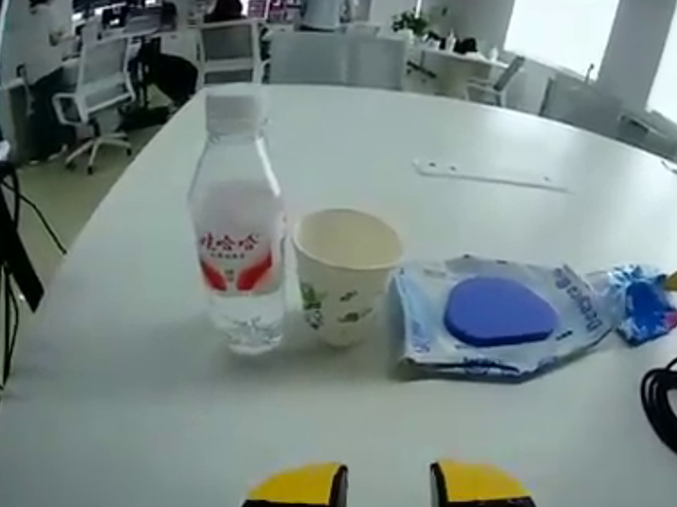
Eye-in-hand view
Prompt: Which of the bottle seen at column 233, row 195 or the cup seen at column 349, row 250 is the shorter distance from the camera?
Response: the bottle

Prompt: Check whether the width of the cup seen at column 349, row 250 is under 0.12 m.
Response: yes

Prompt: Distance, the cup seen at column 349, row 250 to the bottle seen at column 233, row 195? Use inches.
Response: 4.4 in

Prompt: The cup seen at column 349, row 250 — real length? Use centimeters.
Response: 9.0 cm

